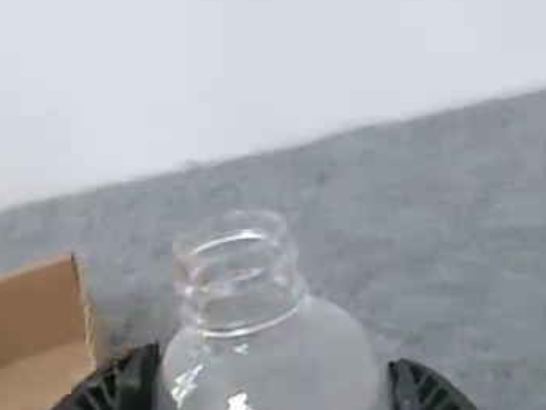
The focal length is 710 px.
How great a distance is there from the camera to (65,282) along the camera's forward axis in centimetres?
35.2

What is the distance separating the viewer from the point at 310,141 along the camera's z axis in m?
0.488

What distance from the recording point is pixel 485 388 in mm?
299

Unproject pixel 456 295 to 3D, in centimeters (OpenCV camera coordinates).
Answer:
(9.0, 4.4, 34.4)

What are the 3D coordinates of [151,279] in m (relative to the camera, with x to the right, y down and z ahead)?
(-0.068, 0.042, 0.399)

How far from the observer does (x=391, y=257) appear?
1.227ft

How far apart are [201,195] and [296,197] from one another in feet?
0.214

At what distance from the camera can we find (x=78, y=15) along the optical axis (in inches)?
16.96

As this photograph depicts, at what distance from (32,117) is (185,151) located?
10.0 cm

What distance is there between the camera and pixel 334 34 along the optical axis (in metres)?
0.455

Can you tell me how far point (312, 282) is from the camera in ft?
1.214

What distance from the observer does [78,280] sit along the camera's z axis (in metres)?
0.352

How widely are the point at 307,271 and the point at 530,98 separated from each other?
21.6 cm

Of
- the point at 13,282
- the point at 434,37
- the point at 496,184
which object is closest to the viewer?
the point at 13,282

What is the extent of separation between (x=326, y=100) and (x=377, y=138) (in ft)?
0.139

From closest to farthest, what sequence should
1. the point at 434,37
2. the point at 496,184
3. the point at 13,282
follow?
the point at 13,282
the point at 496,184
the point at 434,37

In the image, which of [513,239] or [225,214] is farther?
[225,214]

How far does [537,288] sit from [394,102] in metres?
0.189

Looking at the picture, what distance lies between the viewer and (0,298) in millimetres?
350

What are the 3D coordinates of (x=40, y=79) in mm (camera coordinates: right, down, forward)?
(-144, -78, 451)

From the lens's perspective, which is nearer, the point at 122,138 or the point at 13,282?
the point at 13,282

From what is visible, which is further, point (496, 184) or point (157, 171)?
point (157, 171)

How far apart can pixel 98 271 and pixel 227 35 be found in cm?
16.4
